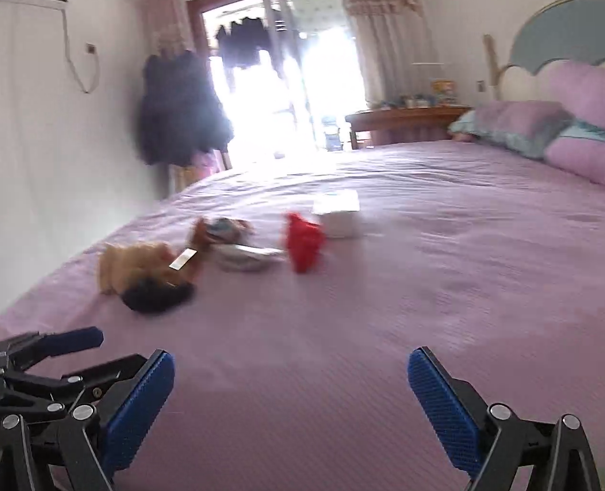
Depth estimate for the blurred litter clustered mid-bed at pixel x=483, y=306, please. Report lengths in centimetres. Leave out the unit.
21.9
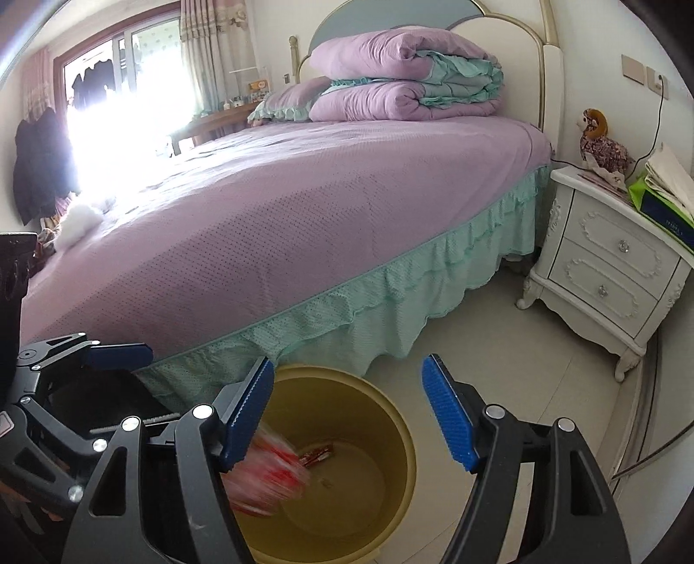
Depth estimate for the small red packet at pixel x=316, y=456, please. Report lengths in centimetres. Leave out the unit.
46.8
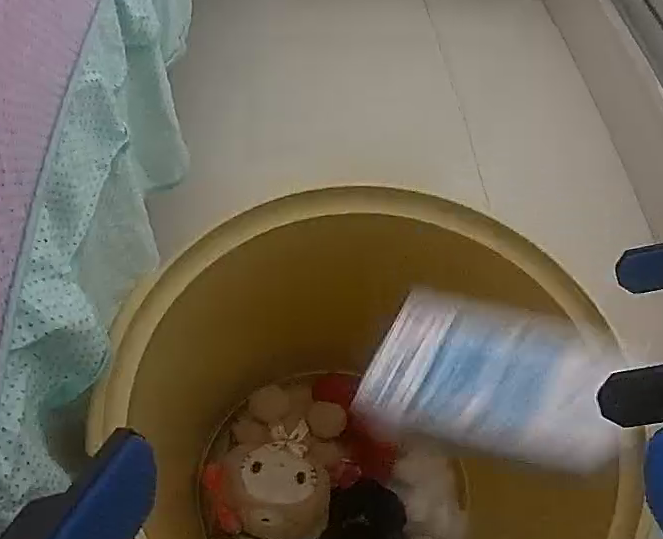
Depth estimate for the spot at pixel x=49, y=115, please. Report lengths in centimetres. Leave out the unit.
23.9
